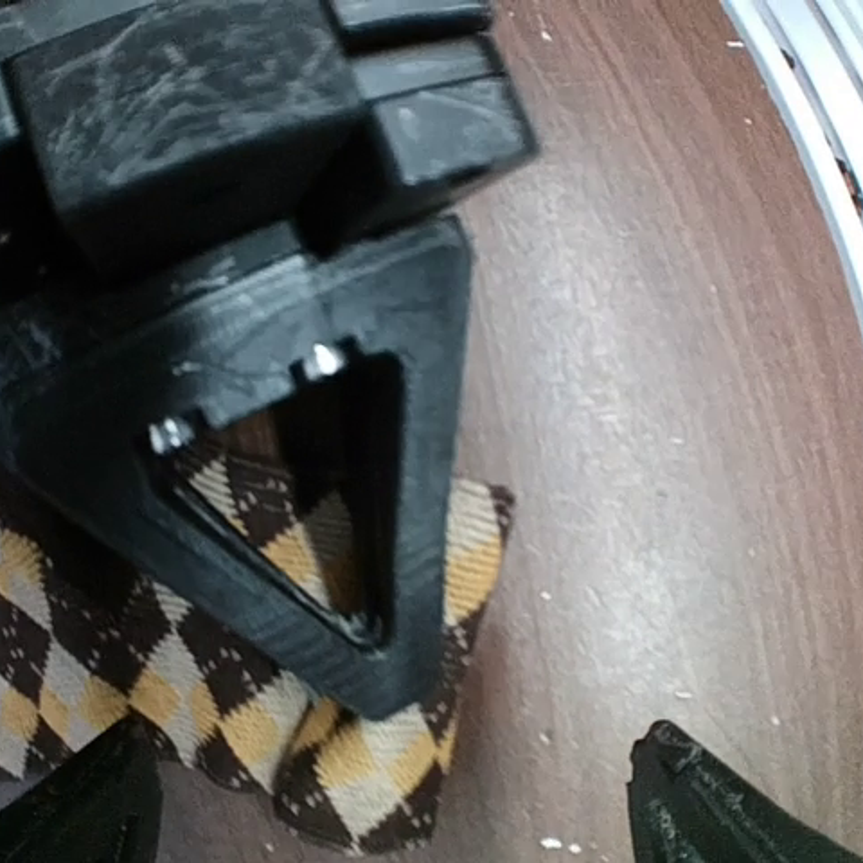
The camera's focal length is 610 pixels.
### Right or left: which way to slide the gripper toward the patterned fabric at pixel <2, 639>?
left

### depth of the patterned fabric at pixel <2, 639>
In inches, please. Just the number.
5.2

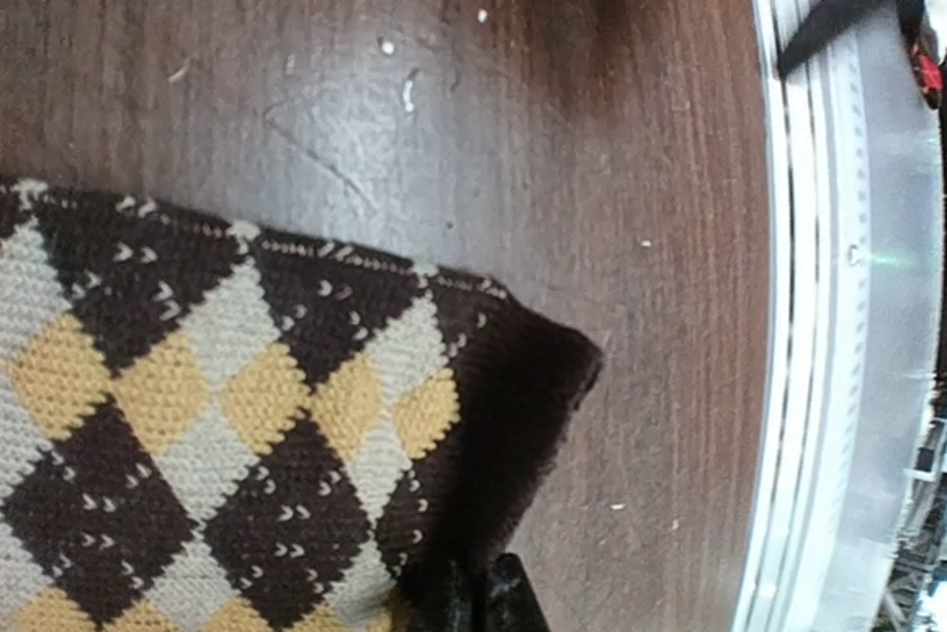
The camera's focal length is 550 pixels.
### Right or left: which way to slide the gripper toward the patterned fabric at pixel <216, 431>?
left

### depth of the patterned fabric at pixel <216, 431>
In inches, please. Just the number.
2.5

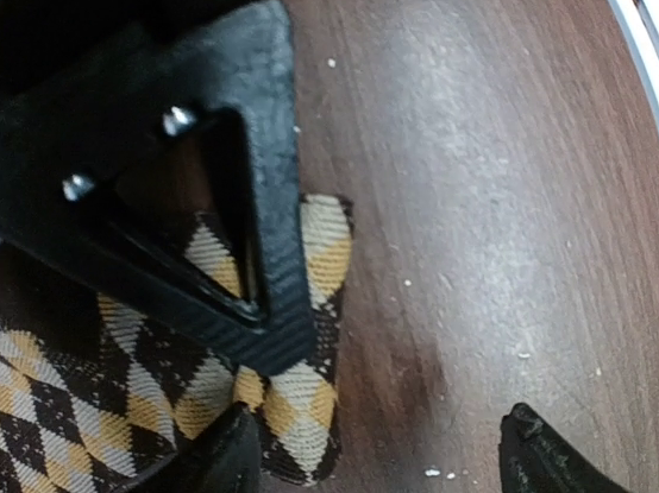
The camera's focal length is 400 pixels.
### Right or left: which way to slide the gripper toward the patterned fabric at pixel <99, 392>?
left

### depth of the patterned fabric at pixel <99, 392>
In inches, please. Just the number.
4.1

